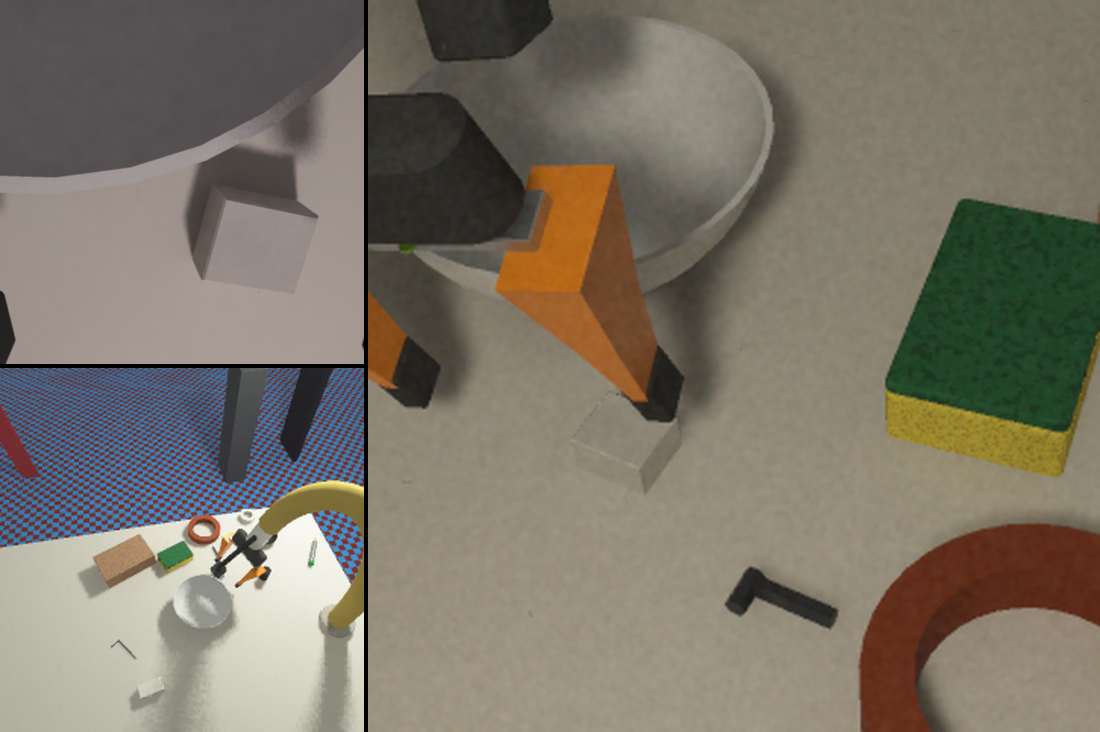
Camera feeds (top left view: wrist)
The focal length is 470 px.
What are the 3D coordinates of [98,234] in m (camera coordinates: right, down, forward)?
(-0.025, 0.016, 0.142)

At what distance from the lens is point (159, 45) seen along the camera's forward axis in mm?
113

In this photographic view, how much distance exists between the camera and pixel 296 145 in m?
0.145

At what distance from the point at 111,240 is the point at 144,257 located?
0.038 feet

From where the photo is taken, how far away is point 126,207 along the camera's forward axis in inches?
5.56

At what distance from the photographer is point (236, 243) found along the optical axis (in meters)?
0.131

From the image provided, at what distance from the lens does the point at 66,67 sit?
0.363 ft

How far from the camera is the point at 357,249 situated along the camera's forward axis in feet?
0.516

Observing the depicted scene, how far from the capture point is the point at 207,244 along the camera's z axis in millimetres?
134

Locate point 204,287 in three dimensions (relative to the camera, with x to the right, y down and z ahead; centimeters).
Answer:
(0.7, 3.4, 15.2)

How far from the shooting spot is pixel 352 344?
0.166 m

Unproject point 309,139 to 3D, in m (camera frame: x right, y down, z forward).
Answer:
(0.040, -0.013, 0.145)

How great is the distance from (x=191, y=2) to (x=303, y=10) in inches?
1.20

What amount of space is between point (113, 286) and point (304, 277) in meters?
0.064

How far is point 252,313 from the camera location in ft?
0.515
